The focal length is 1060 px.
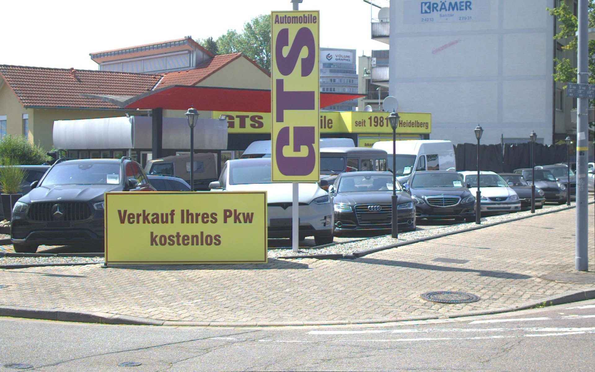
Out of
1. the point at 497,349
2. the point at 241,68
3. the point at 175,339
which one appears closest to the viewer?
the point at 497,349

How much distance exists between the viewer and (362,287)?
45.1ft

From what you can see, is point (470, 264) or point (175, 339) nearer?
point (175, 339)

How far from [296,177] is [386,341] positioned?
6.46 m

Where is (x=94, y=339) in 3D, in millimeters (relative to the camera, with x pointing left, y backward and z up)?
(1920, -10112, -1490)

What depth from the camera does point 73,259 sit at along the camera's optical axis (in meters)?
16.6

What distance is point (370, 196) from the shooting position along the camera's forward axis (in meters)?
23.3

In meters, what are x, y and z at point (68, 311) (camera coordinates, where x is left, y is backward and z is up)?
(2.55, -11.95, -1.44)

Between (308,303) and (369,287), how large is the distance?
1.13m

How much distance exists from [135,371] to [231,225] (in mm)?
7160

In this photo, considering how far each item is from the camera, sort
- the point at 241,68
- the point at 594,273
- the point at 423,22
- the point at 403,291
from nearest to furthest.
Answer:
the point at 403,291, the point at 594,273, the point at 241,68, the point at 423,22

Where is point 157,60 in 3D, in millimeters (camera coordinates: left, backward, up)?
(8269, -63635, 7243)

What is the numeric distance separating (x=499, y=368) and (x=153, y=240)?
8.13 m

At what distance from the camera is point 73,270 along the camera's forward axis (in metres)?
15.5

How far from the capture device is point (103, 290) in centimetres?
1357

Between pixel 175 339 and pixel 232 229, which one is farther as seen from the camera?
pixel 232 229

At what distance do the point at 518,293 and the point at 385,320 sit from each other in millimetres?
2289

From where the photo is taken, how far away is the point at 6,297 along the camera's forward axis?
42.8 ft

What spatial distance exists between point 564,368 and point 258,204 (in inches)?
302

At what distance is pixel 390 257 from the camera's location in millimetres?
15979

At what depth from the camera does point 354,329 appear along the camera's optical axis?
442 inches

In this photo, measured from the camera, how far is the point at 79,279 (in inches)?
571

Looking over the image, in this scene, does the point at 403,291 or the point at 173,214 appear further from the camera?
the point at 173,214
